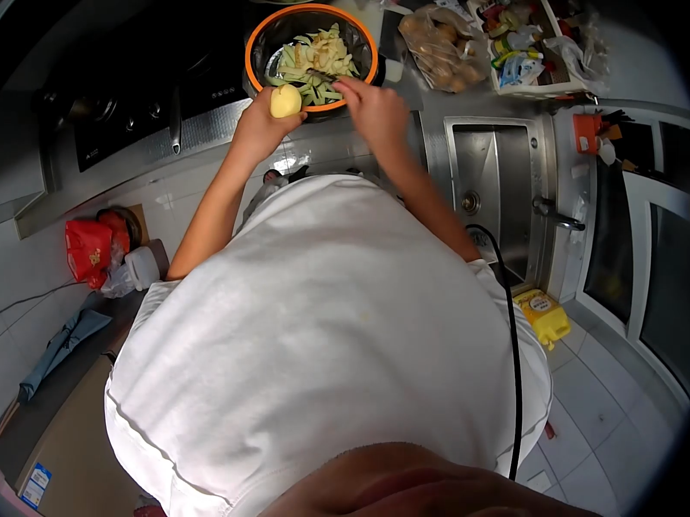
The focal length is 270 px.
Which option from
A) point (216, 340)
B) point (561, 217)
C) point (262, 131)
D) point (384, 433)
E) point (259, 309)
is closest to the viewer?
point (384, 433)

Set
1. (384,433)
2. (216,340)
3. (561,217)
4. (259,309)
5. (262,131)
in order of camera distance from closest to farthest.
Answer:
(384,433) < (216,340) < (259,309) < (262,131) < (561,217)

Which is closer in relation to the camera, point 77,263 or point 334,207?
point 334,207

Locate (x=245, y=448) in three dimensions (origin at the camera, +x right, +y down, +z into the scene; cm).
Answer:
(-6.5, 13.5, 14.2)

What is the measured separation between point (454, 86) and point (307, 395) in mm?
824

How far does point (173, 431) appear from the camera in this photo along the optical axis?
14.2 centimetres

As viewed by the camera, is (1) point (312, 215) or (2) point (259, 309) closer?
(2) point (259, 309)

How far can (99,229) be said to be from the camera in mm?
1009

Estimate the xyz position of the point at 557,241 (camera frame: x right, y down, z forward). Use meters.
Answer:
(0.860, -0.059, 0.809)

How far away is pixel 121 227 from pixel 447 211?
1.601 m

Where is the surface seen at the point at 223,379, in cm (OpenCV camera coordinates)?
(-9.4, 9.7, 17.9)

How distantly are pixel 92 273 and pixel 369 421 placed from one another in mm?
1593

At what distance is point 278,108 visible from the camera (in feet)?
1.115

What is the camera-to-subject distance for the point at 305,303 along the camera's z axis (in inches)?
9.23

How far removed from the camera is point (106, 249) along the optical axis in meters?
1.031

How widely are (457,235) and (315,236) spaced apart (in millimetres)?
234

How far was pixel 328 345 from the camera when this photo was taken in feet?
0.680

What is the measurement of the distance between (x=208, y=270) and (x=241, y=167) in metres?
0.158

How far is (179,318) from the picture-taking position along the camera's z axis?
0.696 ft

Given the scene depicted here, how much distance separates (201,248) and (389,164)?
0.304 metres

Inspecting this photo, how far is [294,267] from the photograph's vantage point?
0.858 feet

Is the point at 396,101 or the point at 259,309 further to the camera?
the point at 396,101

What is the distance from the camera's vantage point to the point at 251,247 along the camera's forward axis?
0.281 metres
